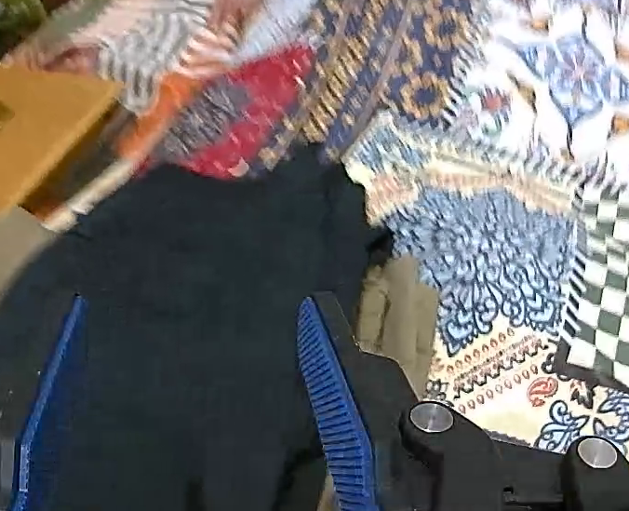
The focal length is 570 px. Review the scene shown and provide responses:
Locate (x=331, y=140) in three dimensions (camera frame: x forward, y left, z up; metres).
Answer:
(0.426, -0.014, 0.085)

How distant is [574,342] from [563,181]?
0.162 m

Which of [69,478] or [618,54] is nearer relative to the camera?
[69,478]

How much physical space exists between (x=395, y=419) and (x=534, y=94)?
0.409m

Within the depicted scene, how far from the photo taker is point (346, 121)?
0.436 m

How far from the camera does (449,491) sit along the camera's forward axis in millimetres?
72

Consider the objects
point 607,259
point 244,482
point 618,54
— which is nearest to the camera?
point 244,482

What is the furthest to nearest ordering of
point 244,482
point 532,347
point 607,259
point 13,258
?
1. point 13,258
2. point 607,259
3. point 532,347
4. point 244,482

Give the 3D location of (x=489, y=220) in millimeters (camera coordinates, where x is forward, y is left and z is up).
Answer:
(330, -104, 18)

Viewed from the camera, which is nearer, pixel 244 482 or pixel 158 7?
pixel 244 482

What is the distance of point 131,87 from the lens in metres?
0.716

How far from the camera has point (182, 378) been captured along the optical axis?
252mm

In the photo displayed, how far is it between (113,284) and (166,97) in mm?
496

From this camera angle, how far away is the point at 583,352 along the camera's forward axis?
269 millimetres

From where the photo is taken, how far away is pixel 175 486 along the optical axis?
0.217 meters

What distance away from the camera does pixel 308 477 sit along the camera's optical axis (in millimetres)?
226

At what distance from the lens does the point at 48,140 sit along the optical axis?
23.56 inches

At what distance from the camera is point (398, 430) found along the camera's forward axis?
8.6cm

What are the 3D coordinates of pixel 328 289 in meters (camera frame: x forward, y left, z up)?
(0.264, -0.007, -0.016)

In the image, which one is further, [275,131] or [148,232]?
[275,131]

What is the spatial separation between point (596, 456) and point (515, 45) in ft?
1.460

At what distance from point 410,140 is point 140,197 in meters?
0.202
